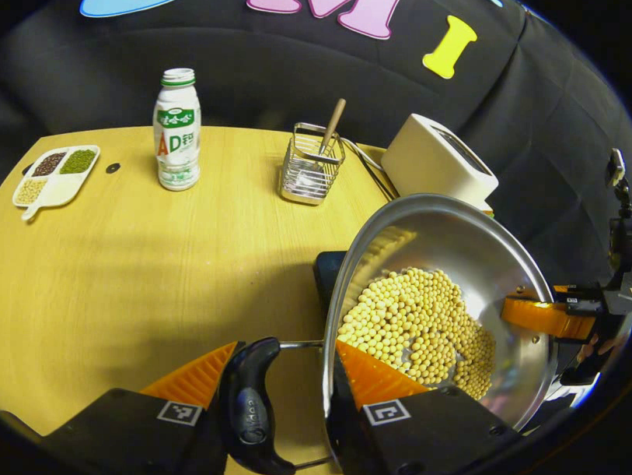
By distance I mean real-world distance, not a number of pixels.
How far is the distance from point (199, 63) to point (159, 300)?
0.550m

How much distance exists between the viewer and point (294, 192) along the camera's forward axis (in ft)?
1.242

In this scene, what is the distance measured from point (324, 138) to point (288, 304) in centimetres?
29.6

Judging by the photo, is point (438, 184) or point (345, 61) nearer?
point (438, 184)

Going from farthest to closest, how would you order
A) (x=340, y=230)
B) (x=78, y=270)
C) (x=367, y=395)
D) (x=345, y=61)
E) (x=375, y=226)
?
1. (x=345, y=61)
2. (x=340, y=230)
3. (x=78, y=270)
4. (x=375, y=226)
5. (x=367, y=395)

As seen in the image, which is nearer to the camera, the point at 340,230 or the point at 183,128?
the point at 183,128

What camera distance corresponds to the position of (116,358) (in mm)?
162

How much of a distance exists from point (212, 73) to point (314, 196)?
1.364 ft

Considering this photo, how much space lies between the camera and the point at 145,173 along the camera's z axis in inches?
12.96

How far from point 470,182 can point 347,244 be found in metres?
0.239

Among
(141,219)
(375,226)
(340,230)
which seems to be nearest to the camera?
(375,226)

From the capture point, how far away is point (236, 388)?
0.084 meters

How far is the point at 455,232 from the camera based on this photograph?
0.219 meters

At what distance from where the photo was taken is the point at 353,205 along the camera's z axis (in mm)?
438

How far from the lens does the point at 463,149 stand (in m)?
0.426

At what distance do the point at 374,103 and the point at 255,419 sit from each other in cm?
76.5

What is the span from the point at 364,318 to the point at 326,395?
101 mm

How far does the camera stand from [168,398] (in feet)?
0.211

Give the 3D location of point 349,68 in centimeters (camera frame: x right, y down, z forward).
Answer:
(10.3, -47.8, 48.7)

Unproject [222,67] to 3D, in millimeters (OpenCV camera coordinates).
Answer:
(-194, -438, 408)

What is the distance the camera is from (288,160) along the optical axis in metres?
0.362

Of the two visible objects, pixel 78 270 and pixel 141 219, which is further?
pixel 141 219

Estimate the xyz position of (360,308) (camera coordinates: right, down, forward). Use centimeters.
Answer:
(3.5, 6.2, 18.3)
